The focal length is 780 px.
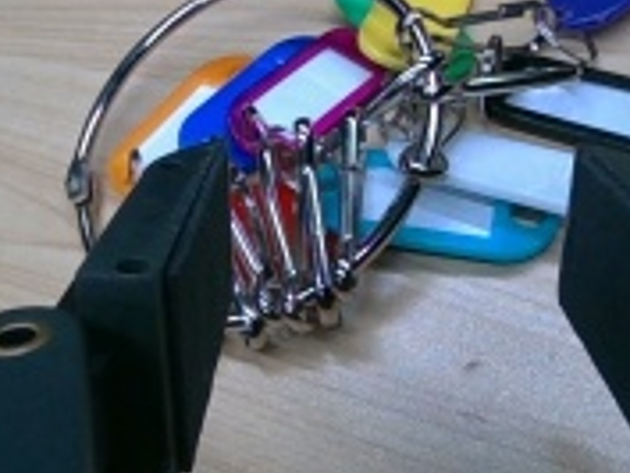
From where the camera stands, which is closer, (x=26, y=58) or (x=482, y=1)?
(x=482, y=1)

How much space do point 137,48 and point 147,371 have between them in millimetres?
129

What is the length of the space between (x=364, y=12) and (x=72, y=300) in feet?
0.416

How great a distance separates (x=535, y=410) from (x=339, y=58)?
90mm

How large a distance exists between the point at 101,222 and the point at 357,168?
0.203 feet

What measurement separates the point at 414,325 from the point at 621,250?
58mm

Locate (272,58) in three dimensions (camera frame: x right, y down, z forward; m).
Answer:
(-0.010, -0.042, 0.181)

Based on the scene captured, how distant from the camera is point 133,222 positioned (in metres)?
0.084

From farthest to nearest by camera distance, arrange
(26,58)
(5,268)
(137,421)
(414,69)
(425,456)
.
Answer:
(26,58), (5,268), (414,69), (425,456), (137,421)

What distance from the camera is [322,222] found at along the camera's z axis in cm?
14.2

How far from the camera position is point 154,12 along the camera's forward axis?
0.700 ft

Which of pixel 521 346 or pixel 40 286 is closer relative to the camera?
pixel 521 346

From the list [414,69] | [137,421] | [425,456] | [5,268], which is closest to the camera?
[137,421]

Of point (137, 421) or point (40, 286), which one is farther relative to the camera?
point (40, 286)

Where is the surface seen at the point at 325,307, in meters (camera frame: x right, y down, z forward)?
(0.002, 0.012, 0.138)

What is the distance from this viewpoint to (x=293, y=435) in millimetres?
135

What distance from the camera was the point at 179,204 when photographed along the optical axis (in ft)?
0.287

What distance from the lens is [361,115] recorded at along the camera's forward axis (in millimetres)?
153

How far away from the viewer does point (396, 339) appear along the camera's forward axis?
0.141 metres

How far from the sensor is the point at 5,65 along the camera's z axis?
215 millimetres

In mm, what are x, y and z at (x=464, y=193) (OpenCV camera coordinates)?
(29, -8, 147)

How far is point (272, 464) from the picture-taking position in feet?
0.437

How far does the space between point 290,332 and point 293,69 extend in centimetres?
6.3
